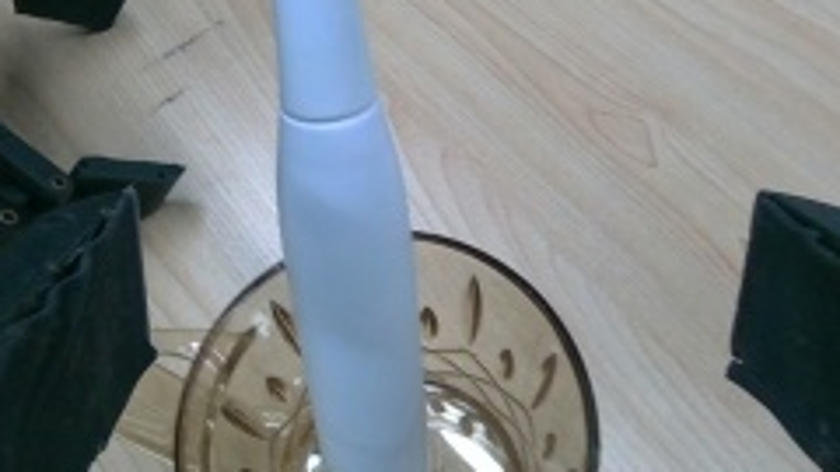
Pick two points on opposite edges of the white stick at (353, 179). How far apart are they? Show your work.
True size ≈ 2.0 cm
Opposite edges: (279, 190), (400, 173)
Size in pixels = sqrt((400 - 279)^2 + (190 - 173)^2) = 122 px
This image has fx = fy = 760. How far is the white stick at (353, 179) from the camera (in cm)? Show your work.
Distance = focal length * true size / size in pixels = 760 * 2.0 / 122 = 12.5 cm
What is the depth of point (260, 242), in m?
0.272
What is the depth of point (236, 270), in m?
0.268
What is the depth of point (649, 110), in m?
0.280
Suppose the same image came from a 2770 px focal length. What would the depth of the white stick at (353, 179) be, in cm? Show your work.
Distance = focal length * true size / size in pixels = 2770 * 2.0 / 122 = 45.4 cm
